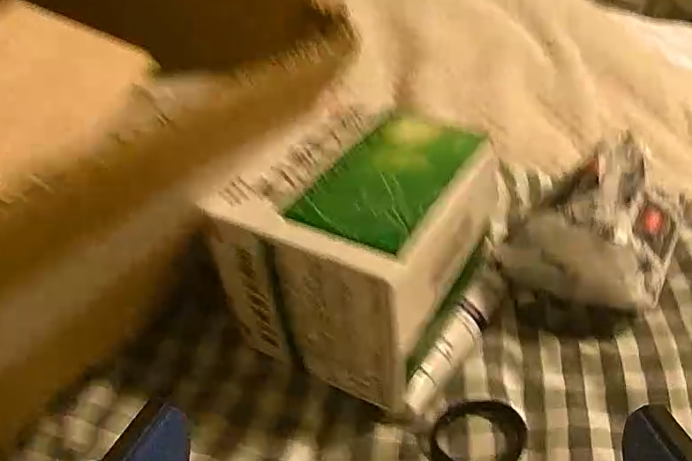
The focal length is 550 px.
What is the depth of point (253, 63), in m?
0.229
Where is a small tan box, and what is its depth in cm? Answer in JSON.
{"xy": [11, 92], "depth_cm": 13.2}
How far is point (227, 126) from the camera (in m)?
0.152
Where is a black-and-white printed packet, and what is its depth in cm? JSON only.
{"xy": [603, 242], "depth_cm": 22.8}
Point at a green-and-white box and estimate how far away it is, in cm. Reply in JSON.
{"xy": [373, 233], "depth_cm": 17.0}
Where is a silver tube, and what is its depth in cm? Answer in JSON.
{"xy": [453, 348], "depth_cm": 23.5}
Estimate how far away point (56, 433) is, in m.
0.176
